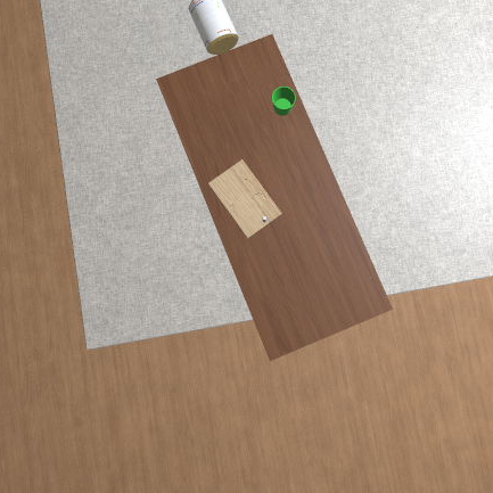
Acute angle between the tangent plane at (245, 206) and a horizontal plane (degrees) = 0 degrees
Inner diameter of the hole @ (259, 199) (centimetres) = 3 cm
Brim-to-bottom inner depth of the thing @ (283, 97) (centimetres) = 5 cm
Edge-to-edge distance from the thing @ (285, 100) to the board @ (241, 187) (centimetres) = 13 cm
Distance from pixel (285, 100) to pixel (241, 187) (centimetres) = 22 cm
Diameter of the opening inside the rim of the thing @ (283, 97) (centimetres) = 5 cm
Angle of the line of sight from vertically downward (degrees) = 5 degrees
